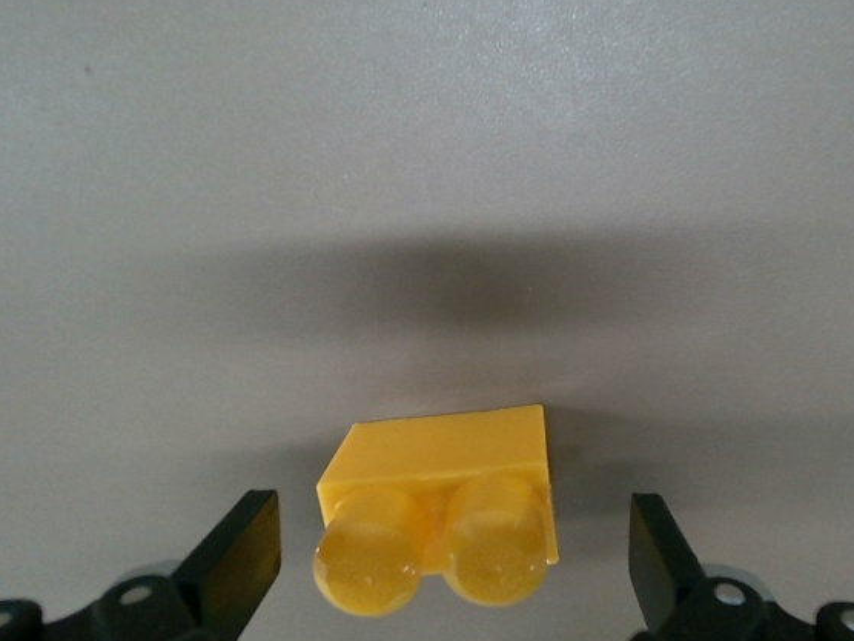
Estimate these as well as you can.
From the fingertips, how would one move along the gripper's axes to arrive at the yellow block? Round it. Shift 0.00 metres left, 0.01 metres up and 0.01 metres back.
